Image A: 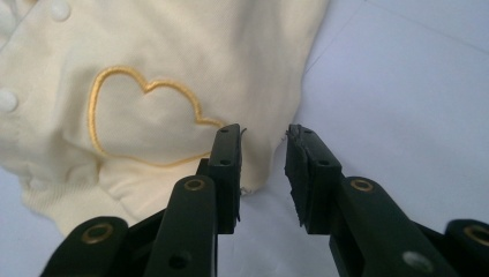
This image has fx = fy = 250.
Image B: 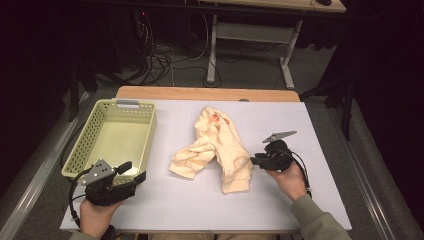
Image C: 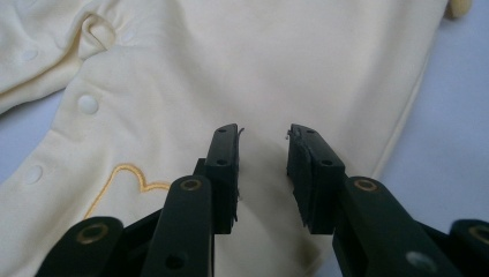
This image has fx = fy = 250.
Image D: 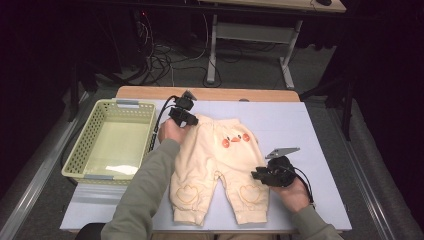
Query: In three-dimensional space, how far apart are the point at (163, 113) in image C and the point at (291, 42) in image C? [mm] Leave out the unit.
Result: 94
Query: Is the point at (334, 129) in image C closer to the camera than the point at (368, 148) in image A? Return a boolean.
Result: True
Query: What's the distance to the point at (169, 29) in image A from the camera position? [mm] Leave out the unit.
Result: 134
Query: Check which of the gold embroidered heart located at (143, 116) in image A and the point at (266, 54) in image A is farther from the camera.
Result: point at (266, 54) in image A
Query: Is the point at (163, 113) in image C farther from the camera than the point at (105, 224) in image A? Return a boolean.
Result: True
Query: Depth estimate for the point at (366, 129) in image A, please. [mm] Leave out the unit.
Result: 154
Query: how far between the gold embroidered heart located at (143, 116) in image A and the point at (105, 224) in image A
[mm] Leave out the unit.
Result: 88
